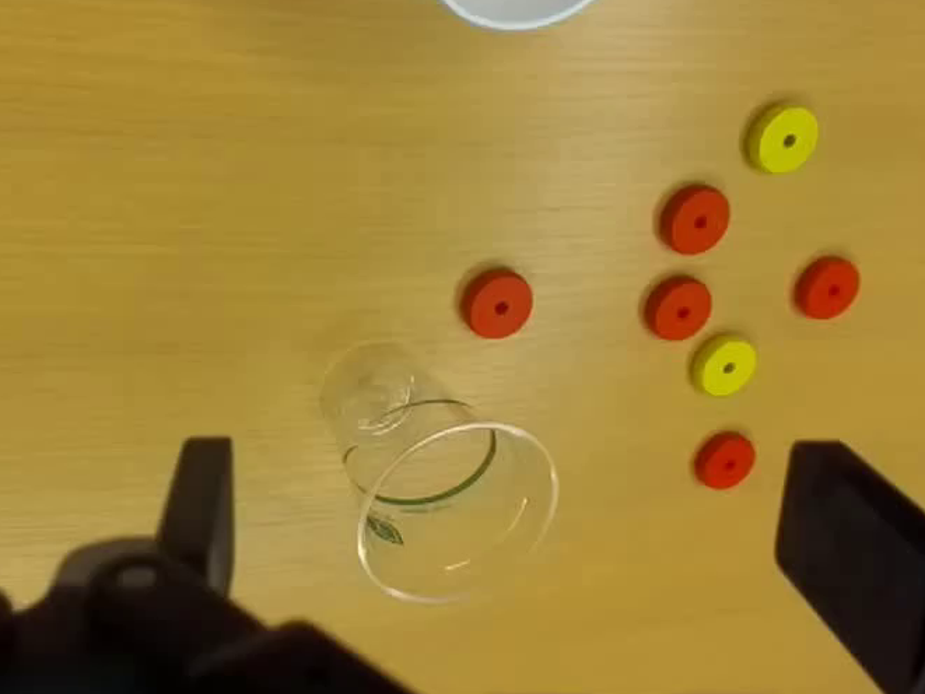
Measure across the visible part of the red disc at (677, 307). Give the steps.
Real size ≈ 3.6 cm
Edge pixels: (653, 332), (701, 284)
Apparent size = √((701 - 653)² + (332 - 284)²) = 68 px
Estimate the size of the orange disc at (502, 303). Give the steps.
Real size ≈ 3.7 cm
Edge pixels: (462, 303), (532, 303)
Apparent size = 532 - 462 = 70 px
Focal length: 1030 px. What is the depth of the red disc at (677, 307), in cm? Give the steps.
Distance = focal length × real size / apparent size = 1030 × 3.6 / 68 = 54.5 cm
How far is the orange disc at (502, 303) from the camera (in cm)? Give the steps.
Distance = focal length × real size / apparent size = 1030 × 3.7 / 70 = 54.4 cm
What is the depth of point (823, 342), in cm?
60.8
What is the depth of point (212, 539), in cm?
12.6
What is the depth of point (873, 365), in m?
0.627
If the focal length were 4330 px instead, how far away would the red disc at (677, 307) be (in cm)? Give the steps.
Distance = focal length × real size / apparent size = 4330 × 3.6 / 68 = 229.2 cm
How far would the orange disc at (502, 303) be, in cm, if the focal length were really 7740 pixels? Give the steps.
Distance = focal length × real size / apparent size = 7740 × 3.7 / 70 = 409.1 cm
